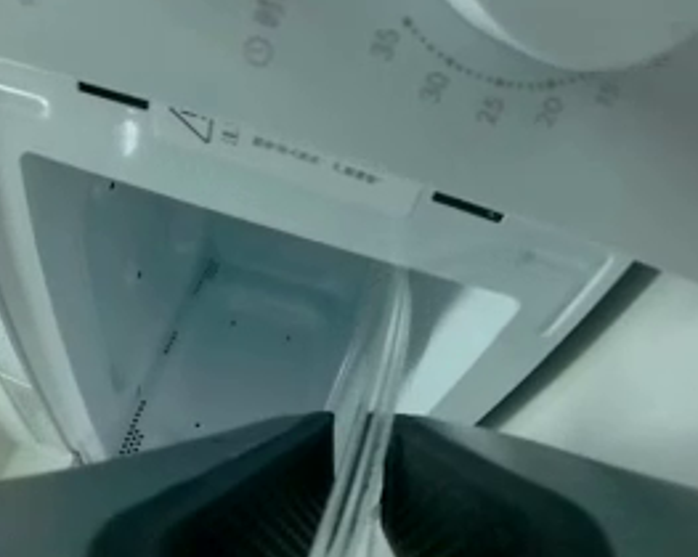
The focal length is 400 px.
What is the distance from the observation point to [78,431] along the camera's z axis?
25.8 cm

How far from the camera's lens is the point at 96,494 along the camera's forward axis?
6.7 centimetres

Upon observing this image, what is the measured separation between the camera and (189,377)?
38.0cm

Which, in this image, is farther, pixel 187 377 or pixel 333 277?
pixel 333 277

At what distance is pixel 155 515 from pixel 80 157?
10.1cm

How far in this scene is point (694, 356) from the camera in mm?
108

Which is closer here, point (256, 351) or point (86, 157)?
point (86, 157)

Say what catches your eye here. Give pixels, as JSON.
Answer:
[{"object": "plate", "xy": [362, 507]}]

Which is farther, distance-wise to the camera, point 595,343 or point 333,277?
point 333,277

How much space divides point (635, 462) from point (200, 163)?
0.180 meters

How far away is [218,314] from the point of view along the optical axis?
43.9cm

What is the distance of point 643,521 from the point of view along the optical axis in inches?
2.26

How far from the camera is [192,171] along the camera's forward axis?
0.109 metres

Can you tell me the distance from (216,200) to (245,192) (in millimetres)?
10

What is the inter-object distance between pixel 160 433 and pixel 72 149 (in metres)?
0.295

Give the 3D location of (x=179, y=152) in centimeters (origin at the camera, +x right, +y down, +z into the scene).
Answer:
(-4.8, -3.4, 10.4)

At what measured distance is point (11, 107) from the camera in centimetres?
9.3

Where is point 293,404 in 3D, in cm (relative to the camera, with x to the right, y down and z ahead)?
(-5.7, 13.0, 40.8)
